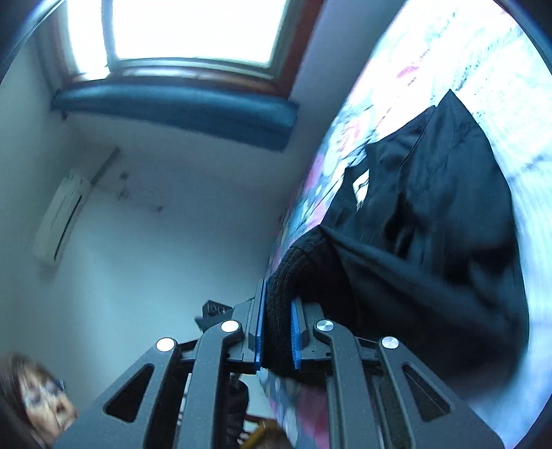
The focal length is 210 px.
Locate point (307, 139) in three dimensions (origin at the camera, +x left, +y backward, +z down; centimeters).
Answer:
(-14.8, -100.2, -46.4)

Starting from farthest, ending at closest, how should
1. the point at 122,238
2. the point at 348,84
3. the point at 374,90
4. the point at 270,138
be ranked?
1. the point at 122,238
2. the point at 270,138
3. the point at 348,84
4. the point at 374,90

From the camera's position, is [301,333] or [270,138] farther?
[270,138]

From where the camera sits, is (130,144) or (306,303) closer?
(306,303)

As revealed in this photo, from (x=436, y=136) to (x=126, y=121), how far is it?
162.3 cm

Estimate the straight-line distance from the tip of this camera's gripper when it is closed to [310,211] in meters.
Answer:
0.590

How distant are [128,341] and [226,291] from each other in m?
0.739

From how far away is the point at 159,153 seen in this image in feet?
4.107

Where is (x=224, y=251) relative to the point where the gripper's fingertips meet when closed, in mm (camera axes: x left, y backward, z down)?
(347, -1201, 91)

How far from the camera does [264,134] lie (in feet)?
2.833

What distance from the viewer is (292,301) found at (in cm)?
9.6

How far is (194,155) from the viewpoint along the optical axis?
1226 mm

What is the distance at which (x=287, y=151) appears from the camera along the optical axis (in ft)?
3.581

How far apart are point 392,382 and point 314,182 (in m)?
0.743

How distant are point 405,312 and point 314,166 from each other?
2.556 ft

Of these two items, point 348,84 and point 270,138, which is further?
point 270,138

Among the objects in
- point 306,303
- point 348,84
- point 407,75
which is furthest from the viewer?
point 348,84

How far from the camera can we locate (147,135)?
1.124 m

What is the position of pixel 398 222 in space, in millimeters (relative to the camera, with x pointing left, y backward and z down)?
(-126, -197, -10)

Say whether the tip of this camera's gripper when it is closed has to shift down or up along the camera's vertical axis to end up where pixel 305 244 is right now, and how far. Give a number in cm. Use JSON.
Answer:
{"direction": "up", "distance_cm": 3.0}

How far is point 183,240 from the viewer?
4.170ft

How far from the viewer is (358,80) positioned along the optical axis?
0.473 metres

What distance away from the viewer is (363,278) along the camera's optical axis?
0.119m

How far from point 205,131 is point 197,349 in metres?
1.032

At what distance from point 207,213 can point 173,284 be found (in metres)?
0.517

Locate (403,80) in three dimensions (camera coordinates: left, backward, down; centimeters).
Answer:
(-22.6, -25.9, -26.9)

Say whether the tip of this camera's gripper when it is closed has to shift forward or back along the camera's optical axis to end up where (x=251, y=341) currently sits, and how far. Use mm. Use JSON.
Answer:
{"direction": "back", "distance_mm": 58}
